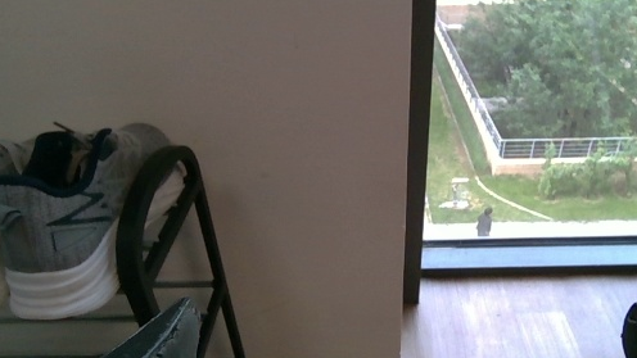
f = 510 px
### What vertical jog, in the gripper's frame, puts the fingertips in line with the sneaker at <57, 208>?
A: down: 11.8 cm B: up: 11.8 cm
A

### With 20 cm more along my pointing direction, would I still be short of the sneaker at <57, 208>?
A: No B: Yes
B

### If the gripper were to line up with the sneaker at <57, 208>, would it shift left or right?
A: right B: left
B

